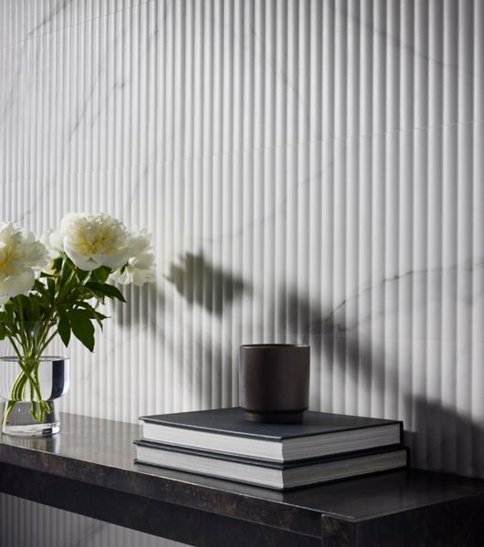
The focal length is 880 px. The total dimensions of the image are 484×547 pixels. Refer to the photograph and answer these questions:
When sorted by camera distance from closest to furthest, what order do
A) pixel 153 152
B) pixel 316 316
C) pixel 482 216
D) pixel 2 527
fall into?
pixel 482 216
pixel 316 316
pixel 153 152
pixel 2 527

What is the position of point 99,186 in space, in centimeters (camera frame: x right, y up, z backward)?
(-20, 12, -125)

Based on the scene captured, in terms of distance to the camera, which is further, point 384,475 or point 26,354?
point 26,354

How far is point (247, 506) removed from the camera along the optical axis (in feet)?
2.41

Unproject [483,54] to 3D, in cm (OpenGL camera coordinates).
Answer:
(23, 21, -83)

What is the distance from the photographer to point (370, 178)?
0.91 metres

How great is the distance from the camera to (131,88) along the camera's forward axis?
1.21 metres

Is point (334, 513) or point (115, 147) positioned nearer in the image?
point (334, 513)

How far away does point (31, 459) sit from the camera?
0.98m

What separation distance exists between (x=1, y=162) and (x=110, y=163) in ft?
0.96

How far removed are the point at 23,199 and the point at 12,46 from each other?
251 millimetres

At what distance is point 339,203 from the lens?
0.94 m

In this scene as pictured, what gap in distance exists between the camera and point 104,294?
1.11m

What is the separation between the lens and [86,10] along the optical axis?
4.21ft

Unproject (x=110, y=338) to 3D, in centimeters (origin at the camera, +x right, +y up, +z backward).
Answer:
(-19, -9, -123)

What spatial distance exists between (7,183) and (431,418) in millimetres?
850

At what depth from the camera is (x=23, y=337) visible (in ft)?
3.59

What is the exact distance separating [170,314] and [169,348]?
5 centimetres

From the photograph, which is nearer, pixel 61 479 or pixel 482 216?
pixel 482 216

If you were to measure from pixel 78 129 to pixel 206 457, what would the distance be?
65 centimetres

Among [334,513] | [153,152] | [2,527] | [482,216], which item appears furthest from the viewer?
[2,527]

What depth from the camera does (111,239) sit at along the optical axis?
104cm

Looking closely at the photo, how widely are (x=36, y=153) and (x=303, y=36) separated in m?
0.55
